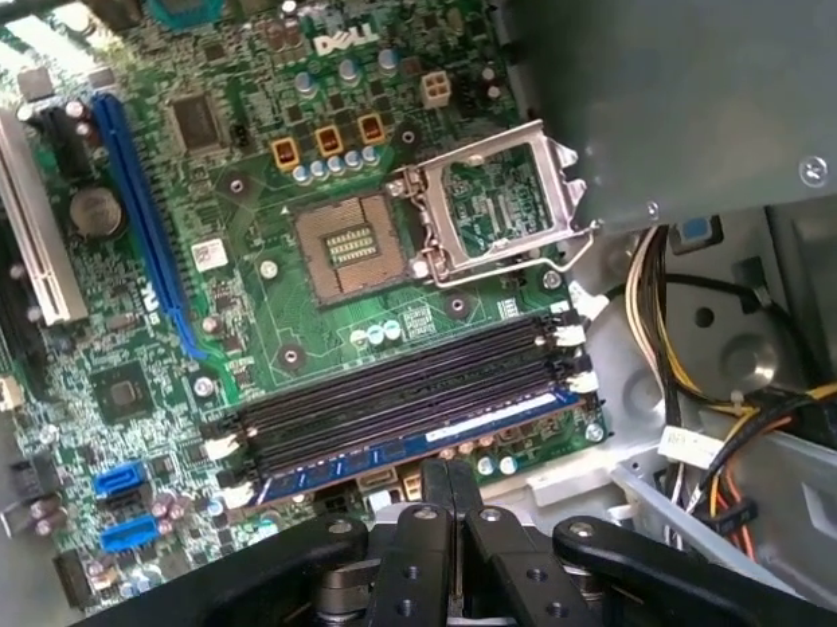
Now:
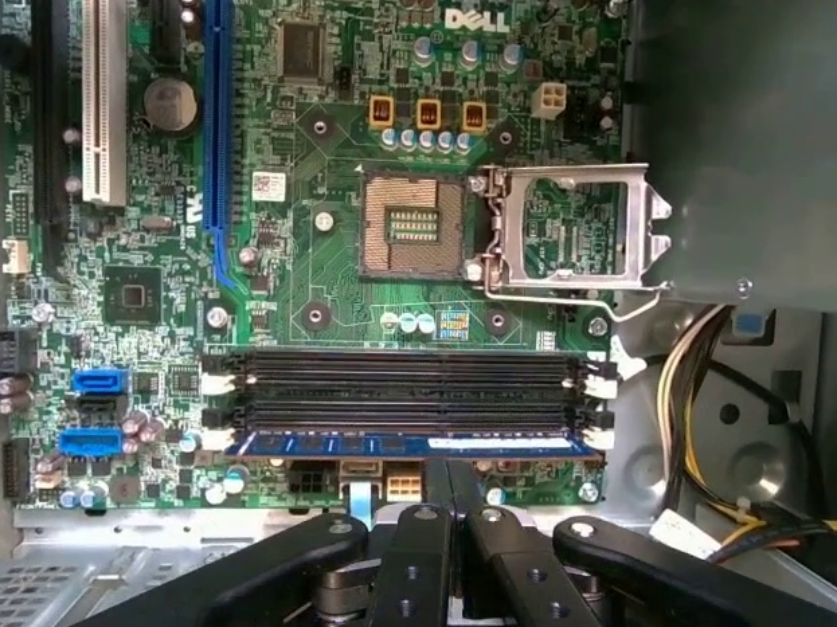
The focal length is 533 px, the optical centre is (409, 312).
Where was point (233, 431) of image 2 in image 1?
[250, 484]
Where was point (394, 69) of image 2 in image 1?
[285, 109]
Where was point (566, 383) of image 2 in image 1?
[538, 341]
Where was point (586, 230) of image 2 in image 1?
[511, 195]
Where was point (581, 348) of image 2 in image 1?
[543, 304]
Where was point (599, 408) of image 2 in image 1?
[578, 353]
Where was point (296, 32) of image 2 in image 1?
[186, 108]
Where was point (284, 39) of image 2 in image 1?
[177, 118]
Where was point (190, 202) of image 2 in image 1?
[144, 292]
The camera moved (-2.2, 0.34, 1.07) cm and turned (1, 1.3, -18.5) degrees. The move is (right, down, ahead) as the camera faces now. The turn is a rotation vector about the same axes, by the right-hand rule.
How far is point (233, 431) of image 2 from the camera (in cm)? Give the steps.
Same point in image 1: (250, 484)
Lens distortion: small
Corrected for the turn = (250, 484) rotated by (-1, -1.3, 18.5) degrees = (187, 433)
Shift in x = 187 - 233 = -46 px
Pixels from centre = 187 - 409 = -222 px
Depth = (focal length × move right - pixels from centre × move ahead) / shift = (533 × (-2.2) - (-222) × 1.07) / (-46) = (-1172.6 - (-237.54)) / (-46) = -935.06 / (-46) = 20.3 cm
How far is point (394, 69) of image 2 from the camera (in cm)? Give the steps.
Same point in image 1: (285, 109)
Lens distortion: small
Corrected for the turn = (285, 109) rotated by (-1, -1.3, 18.5) degrees = (343, 88)
Shift in x = 343 - 394 = -51 px
Pixels from centre = 343 - 409 = -66 px
Depth = (focal length × move right - pixels from centre × move ahead) / shift = (533 × (-2.2) - (-66) × 1.07) / (-51) = (-1172.6 - (-70.62)) / (-51) = -1101.98 / (-51) = 21.6 cm
